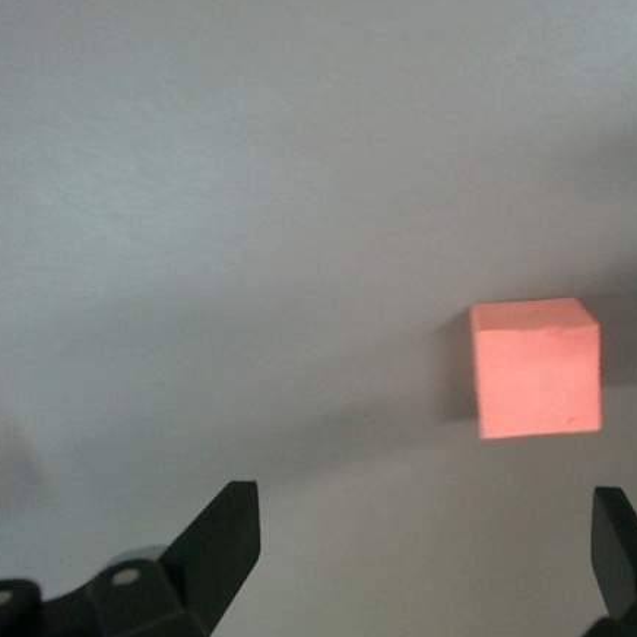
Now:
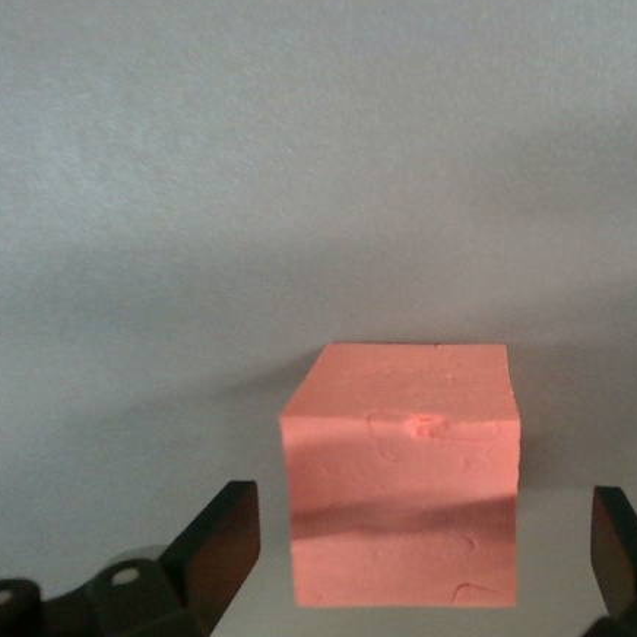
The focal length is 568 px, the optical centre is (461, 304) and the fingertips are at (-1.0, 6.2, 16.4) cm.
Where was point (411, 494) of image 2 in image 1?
[544, 367]
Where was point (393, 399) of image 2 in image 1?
[530, 321]
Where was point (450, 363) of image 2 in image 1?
[551, 306]
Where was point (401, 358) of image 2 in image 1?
[520, 307]
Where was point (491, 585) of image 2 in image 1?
[586, 417]
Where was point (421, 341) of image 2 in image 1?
[527, 298]
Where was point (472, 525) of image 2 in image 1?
[575, 383]
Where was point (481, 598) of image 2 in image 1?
[581, 425]
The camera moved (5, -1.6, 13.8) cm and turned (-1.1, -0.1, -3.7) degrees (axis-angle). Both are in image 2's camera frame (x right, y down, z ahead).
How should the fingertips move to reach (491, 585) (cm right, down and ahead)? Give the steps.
In image 1: (586, 417)
Lens distortion: small
Corrected for the turn = (586, 417) rotated by (1.1, 0.1, 3.7) degrees = (579, 414)
Disparity in y = 414 - 585 = -171 px
Pixels from centre = 414 - 304 = 110 px
Depth = (focal length · move down - pixels from centre · move ahead) / disparity = (568 · (-1.6) - 110 · 13.8) / (-171) = (-908.8 - 1518) / (-171) = -2426.8 / (-171) = 14.2 cm
Right of the camera = (x - centre x) · depth / focal length = (491 - 461) · 14.2 / 568 = 0.8 cm
Down from the camera = (y - centre y) · depth / focal length = (585 - 304) · 14.2 / 568 = 7.0 cm
From the fingertips = (right, down, depth) - fingertips = (0.8, 7.0, 14.2) - (-1.0, 6.2, 16.4) = (1.8, 0.8, -2.2) cm
If I closed now, would that point be between the fingertips? yes
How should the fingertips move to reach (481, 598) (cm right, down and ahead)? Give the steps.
In image 1: (581, 425)
Lens distortion: small
Corrected for the turn = (581, 425) rotated by (1.1, 0.1, 3.7) degrees = (574, 421)
Disparity in y = 421 - 598 = -177 px
Pixels from centre = 421 - 304 = 117 px
Depth = (focal length · move down - pixels from centre · move ahead) / disparity = (568 · (-1.6) - 117 · 13.8) / (-177) = (-908.8 - 1614.6) / (-177) = -2523.4 / (-177) = 14.3 cm
Right of the camera = (x - centre x) · depth / focal length = (481 - 461) · 14.3 / 568 = 0.5 cm
Down from the camera = (y - centre y) · depth / focal length = (598 - 304) · 14.3 / 568 = 7.4 cm
From the fingertips = (right, down, depth) - fingertips = (0.5, 7.4, 14.3) - (-1.0, 6.2, 16.4) = (1.5, 1.2, -2.1) cm
If I closed now, would that point be between the fingertips? maybe
